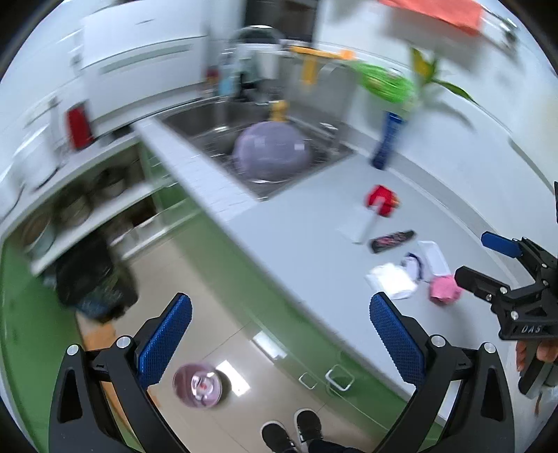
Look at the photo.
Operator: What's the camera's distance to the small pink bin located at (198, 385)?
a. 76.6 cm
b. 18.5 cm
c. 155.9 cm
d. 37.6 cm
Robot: a
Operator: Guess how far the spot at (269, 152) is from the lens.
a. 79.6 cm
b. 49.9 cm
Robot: b
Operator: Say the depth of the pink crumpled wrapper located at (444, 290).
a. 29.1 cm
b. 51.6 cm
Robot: a
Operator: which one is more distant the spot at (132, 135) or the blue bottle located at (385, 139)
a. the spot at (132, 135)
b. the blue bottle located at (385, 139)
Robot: a
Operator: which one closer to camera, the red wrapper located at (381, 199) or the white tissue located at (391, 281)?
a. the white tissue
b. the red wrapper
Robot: a
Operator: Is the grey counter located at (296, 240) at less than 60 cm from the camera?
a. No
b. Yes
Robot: b
